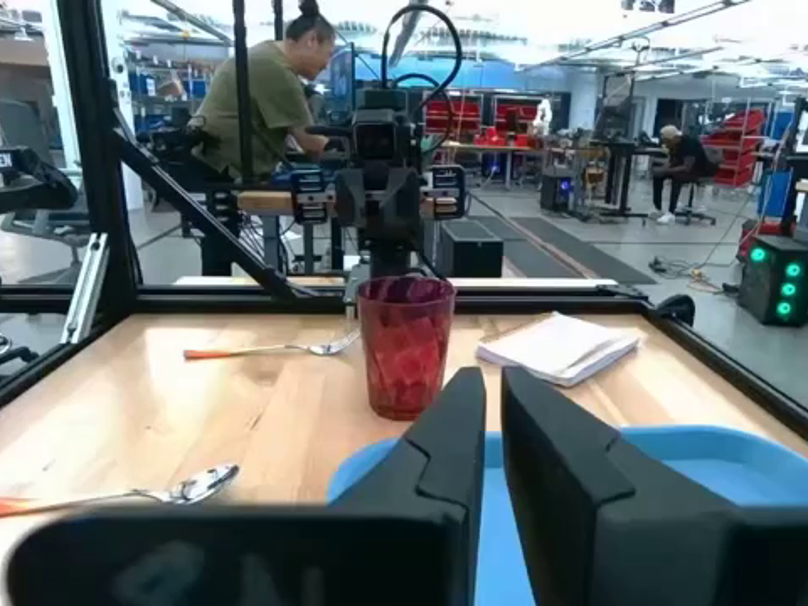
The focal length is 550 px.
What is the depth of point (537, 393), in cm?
9.1
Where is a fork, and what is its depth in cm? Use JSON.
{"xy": [320, 350], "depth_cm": 63.1}
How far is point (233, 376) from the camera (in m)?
0.568
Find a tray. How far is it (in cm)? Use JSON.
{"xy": [758, 473], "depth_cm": 41.3}
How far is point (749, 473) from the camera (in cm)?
41.5
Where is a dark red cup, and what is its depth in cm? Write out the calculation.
Location: (399, 350)
Opposite edges: (406, 276), (406, 419)
Apparent size = 419 - 276 = 143 px
True size: about 13.6 cm
Depth = focal length * true size / apparent size = 550 * 13.6 / 143 = 52.3 cm
